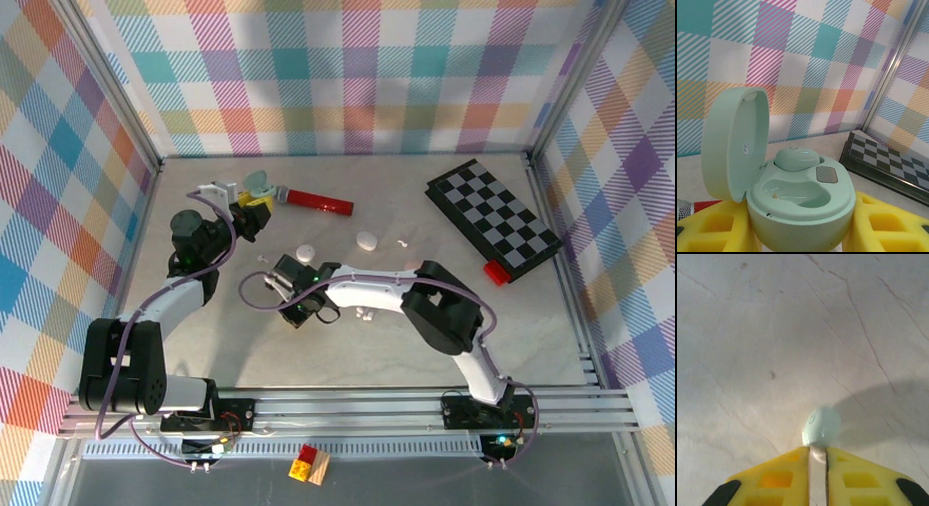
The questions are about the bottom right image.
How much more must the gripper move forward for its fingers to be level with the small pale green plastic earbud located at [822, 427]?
1.3 cm
